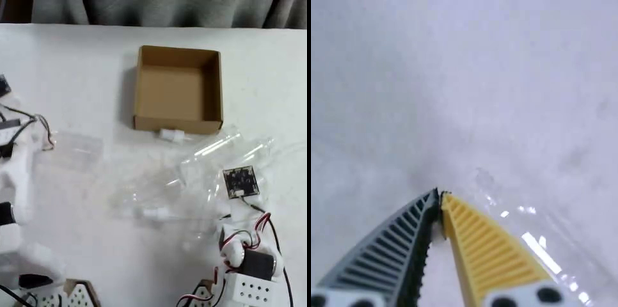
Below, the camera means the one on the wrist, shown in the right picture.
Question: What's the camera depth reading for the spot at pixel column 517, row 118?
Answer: 5.5 inches.

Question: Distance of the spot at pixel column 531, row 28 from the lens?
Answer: 5.5 inches.

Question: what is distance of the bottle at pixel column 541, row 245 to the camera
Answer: 5.8 inches.

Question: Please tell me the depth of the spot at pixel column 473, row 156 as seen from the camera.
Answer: 5.5 inches.

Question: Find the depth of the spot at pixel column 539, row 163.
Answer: 5.7 inches.

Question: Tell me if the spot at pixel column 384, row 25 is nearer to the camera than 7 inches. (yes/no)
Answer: Yes.

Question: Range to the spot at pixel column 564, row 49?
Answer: 5.6 inches.

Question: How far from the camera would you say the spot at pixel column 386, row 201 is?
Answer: 5.4 inches.

